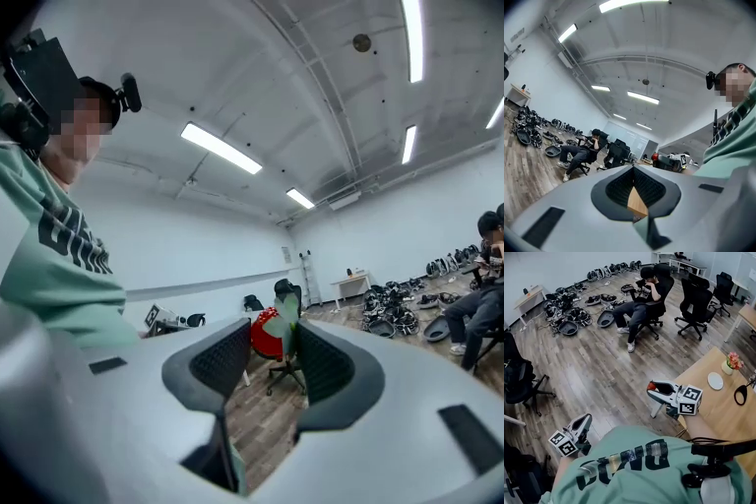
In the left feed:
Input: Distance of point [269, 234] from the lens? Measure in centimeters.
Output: The depth is 433.0 centimeters.
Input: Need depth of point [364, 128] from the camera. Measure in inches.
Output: Looks like 75.9 inches.
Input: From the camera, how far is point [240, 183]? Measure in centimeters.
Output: Somewhere near 295.2 centimeters.
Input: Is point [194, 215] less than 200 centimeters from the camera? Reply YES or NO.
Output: NO
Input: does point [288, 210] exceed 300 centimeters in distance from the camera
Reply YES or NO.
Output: YES
